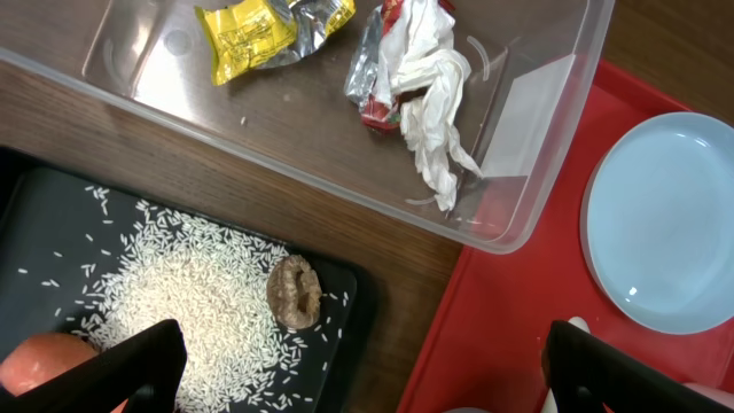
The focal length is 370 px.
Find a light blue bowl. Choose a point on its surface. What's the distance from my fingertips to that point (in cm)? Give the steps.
Where the fingertips would meet: at (363, 339), depth: about 9.5 cm
Light blue bowl: at (658, 202), depth: about 32.5 cm
Ahead = object depth - fingertip depth = 32.5 - 9.5 = 23.0 cm
Right of the fingertips: about 25.9 cm
Down from the fingertips: about -3.9 cm
Straight-line distance = sqrt(ahead^2 + right^2 + down^2) = sqrt(23.0^2 + 25.9^2 + (-3.9)^2) = 34.9 cm
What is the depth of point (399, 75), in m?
0.245
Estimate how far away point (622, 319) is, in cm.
32.2
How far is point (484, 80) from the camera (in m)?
0.304
